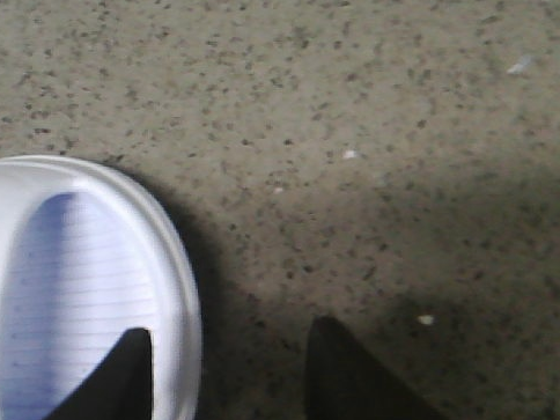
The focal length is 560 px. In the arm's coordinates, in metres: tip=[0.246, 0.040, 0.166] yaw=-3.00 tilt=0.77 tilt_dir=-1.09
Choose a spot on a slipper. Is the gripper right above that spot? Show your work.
Slipper: pixel (7, 271)
Where the gripper would land: (286, 376)
Gap right in the picture ≈ -0.063 m
Gap up in the picture ≈ 0.027 m
Picture right, in the arm's axes = (cos(yaw), sin(yaw)) = (cos(-3.00), sin(-3.00)) = (-0.990, -0.141)
Picture up, in the arm's axes = (-sin(yaw), cos(yaw)) = (0.141, -0.990)
Move = gap right × picture right + gap up × picture up = -0.063 × (-0.990, -0.141) + 0.027 × (0.141, -0.990) = (0.066, -0.018) m
Target = tip + move = (0.246, 0.040) + (0.066, -0.018) = (0.312, 0.022) m
Length of the move = √(0.066² + (-0.018)²) = 0.068 m
Lined up (within 0.02 m)? 0.068 ≥ 0.02, so no
